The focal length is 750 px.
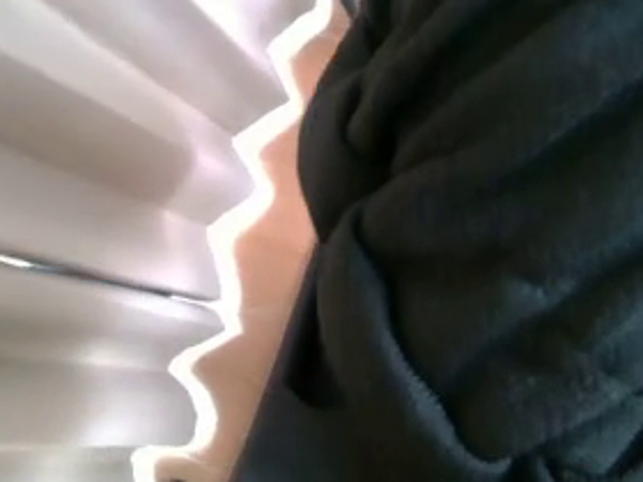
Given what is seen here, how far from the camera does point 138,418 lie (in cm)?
128.0

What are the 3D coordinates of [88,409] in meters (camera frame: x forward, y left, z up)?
(1.158, 0.346, -0.249)

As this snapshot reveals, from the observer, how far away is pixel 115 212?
109.4 centimetres

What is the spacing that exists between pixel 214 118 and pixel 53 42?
428 mm

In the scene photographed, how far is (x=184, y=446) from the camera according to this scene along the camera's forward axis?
55.41 inches

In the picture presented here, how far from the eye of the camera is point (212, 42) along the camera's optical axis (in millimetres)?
1144

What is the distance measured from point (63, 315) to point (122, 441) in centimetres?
31.3

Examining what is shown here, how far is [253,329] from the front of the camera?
4.583 feet

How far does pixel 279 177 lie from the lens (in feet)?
4.68

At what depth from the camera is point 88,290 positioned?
1.01 m

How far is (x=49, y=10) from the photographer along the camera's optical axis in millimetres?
883

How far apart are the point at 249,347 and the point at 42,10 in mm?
717

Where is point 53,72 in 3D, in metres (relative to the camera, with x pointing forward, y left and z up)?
(0.879, 0.306, 0.195)

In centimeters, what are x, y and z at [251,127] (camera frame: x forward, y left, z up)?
(141.5, 13.0, 21.5)

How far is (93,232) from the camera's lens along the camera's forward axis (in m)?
1.03
